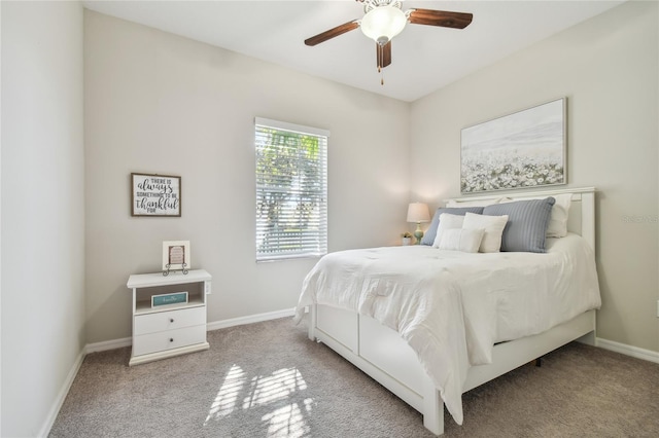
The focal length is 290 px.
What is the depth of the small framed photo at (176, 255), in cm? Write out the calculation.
Opposite edges: (168, 241), (168, 274)
True size ≈ 28.4 cm
Size in pixels = 274 - 241 = 33 px
Distance from the camera = focal length × true size / size in pixels = 290 × 28.4 / 33 = 249.6 cm
